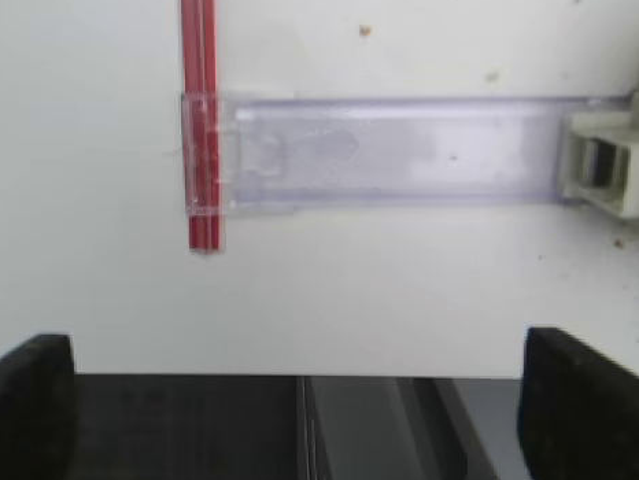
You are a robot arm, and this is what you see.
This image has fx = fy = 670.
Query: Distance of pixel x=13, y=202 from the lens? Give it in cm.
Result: approx. 22.3 centimeters
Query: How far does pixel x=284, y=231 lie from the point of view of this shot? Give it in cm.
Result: approx. 22.9 centimeters
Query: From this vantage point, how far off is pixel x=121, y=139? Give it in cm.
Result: approx. 21.7 centimeters
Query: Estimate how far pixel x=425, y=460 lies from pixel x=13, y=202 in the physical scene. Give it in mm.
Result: approx. 477 millimeters
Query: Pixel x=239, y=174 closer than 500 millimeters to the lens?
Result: yes
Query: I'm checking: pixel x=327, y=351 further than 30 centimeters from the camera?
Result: no
